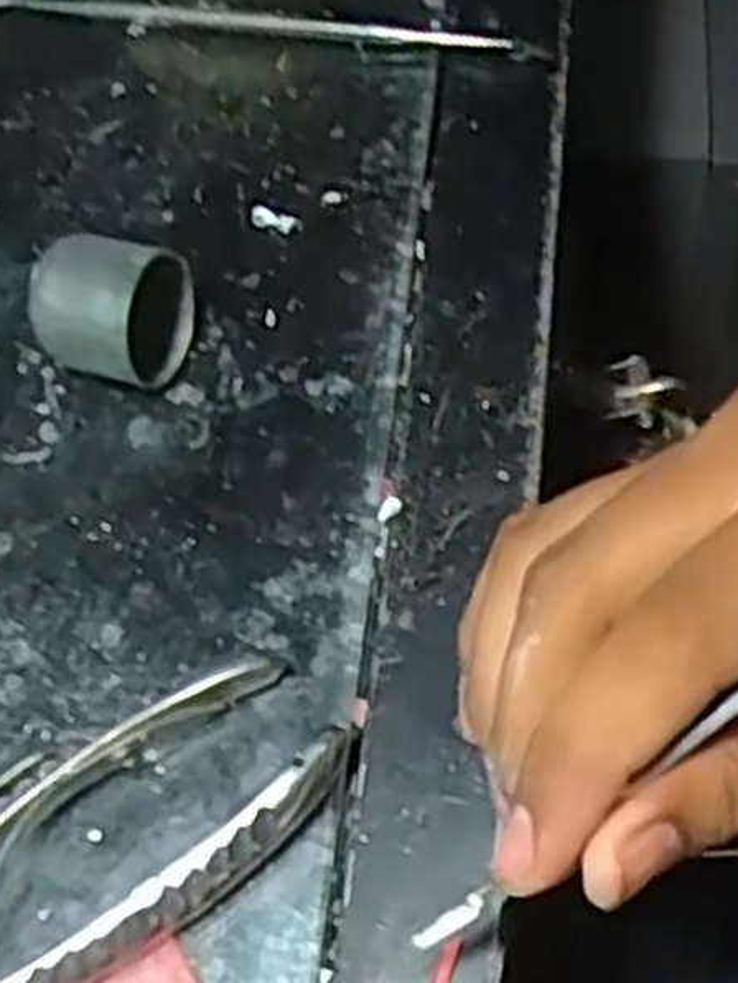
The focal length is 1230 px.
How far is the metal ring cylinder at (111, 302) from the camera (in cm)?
28.5
